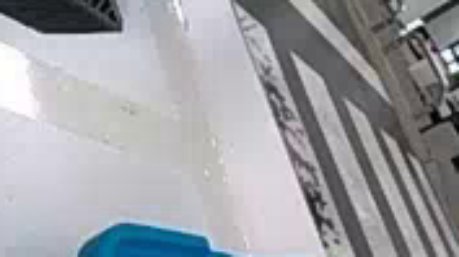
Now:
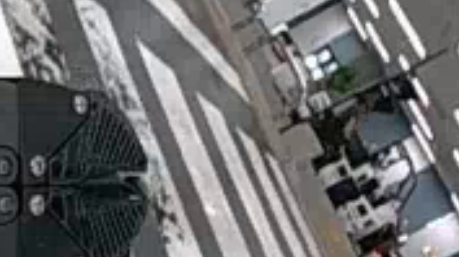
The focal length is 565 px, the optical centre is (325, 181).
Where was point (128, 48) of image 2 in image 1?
[284, 61]
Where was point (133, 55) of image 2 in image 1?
[289, 68]
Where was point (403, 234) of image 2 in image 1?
out of view
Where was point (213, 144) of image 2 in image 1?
[360, 146]
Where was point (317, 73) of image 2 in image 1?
[454, 67]
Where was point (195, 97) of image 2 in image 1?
[342, 100]
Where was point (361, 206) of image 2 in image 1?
out of view
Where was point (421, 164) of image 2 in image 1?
out of view
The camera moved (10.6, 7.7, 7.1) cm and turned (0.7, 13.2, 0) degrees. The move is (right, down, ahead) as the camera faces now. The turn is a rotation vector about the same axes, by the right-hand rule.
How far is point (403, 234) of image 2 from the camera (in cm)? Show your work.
Same point in image 1: out of view, so can't triangulate
Depth ≈ 948.8 cm
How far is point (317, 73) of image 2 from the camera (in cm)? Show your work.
Same point in image 1: (454, 67)
Lens distortion: small
With the camera's turn undone = (454, 67) rotated by (-0.7, -13.2, 0) degrees = (322, 77)
Disparity in x = 322 - 317 = 5 px, too small to triangulate
Depth ≈ 817.3 cm
